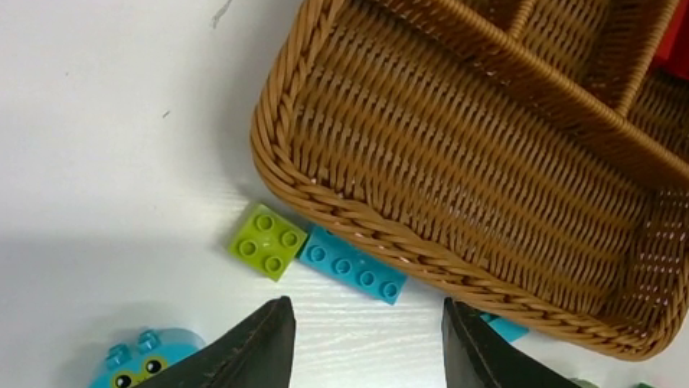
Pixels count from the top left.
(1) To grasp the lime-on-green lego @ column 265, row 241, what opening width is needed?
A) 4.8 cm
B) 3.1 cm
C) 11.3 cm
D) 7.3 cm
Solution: B
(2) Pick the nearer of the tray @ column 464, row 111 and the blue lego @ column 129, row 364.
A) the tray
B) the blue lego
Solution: B
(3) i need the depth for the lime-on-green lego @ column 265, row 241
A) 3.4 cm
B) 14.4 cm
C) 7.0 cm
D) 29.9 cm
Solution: D
